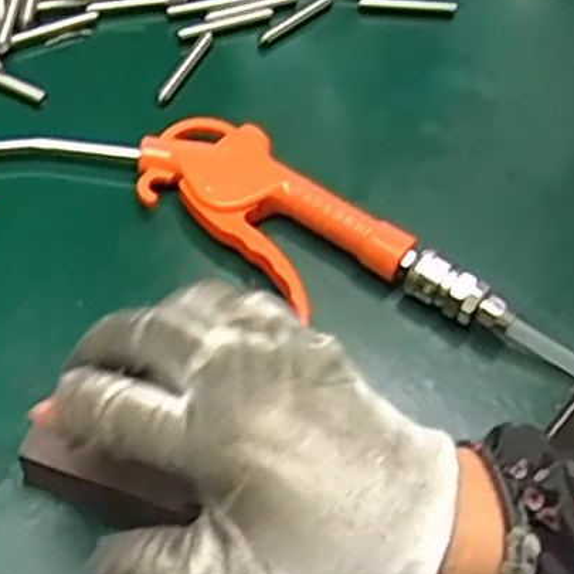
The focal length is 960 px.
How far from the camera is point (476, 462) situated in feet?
1.063

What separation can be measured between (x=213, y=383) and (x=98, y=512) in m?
0.115

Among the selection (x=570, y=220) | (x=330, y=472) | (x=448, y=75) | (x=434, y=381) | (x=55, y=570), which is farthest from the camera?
(x=448, y=75)

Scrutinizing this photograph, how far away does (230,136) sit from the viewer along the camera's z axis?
48.0 cm

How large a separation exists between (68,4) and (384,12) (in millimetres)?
188

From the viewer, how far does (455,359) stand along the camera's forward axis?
43.7 cm

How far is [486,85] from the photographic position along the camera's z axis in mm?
550

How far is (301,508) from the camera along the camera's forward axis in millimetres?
287

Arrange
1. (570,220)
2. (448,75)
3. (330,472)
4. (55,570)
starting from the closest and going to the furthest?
1. (330,472)
2. (55,570)
3. (570,220)
4. (448,75)

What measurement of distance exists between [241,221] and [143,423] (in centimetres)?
17.4

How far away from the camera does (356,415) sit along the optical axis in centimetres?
30.9

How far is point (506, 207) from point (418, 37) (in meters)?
0.133

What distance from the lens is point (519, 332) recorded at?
1.409ft

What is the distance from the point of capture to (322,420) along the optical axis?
0.982 feet

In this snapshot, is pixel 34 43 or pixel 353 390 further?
pixel 34 43

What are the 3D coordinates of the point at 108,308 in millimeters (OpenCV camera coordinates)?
(-81, 10, 435)

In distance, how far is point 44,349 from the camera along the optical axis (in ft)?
1.377

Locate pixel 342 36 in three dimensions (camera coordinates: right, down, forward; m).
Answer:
(0.033, -0.148, 0.562)

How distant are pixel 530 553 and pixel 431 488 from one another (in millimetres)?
37

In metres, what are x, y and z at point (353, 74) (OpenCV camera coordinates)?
(0.038, -0.121, 0.544)

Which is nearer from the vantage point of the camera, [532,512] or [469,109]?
[532,512]

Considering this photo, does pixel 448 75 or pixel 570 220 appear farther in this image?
pixel 448 75

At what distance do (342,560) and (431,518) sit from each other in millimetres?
31
